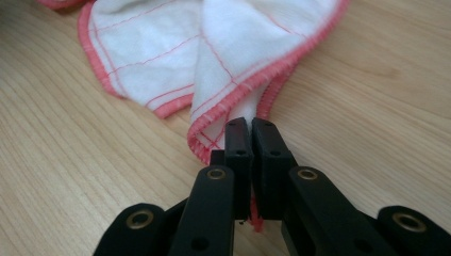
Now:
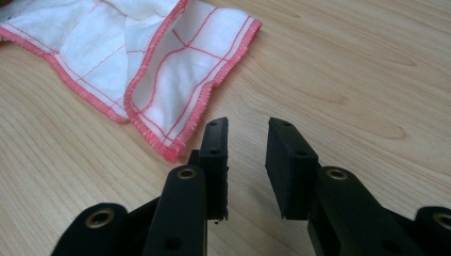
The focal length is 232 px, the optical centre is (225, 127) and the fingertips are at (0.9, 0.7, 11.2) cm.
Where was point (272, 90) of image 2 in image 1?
[311, 60]
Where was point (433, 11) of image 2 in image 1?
out of view
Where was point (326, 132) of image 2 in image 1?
[374, 109]
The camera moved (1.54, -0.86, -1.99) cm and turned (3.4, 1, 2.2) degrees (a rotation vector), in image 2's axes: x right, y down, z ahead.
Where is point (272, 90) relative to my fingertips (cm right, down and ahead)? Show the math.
Match in image 1: (311, 60)
Lens distortion: small
Corrected for the turn = (311, 60) rotated by (-3.4, -1, -2.2) degrees = (303, 72)
Shift in x = 303 - 272 = 31 px
Pixels from centre = 303 - 225 = 78 px
Depth = (focal length * move right - pixels from centre * move ahead) / shift = (232 * 1.54 - 78 * (-1.99)) / 31 = (357.28 - (-155.22)) / 31 = 512.5 / 31 = 16.5 cm
Right of the camera = (x - centre x) * depth / focal length = (272 - 225) * 16.5 / 232 = 3.3 cm
Down from the camera = (y - centre y) * depth / focal length = (90 - 127) * 16.5 / 232 = -2.6 cm
Offset = (right, down, depth) - fingertips = (3.3, -2.6, 16.5) - (0.9, 0.7, 11.2) = (2.4, -3.3, 5.3) cm
Is that point where the fingertips would close? no
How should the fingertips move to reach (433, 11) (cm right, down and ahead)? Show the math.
Match in image 1: out of view, so can't triangulate
Depth by eye ≈ 20.0 cm
Right of the camera ≈ 18.1 cm
Down from the camera ≈ -10.1 cm
Offset = (right, down, depth) - fingertips = (18.1, -10.1, 20.0) - (0.9, 0.7, 11.2) = (17.2, -10.8, 8.8) cm
Is that point where the fingertips would close? no
